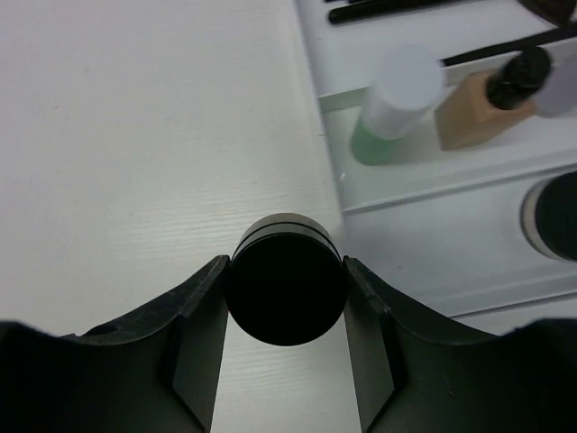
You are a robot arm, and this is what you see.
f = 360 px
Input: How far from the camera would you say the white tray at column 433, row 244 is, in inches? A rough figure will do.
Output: Somewhere near 10in.
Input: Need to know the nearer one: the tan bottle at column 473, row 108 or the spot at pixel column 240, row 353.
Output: Should be the tan bottle at column 473, row 108.
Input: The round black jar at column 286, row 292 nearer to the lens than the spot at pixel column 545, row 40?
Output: Yes.
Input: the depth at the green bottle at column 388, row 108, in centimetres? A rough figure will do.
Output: About 16cm.
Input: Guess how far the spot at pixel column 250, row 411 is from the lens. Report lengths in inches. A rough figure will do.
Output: Depth: 10in.
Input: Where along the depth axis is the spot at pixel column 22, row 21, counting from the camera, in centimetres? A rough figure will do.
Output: The spot at pixel column 22, row 21 sits about 30cm away.
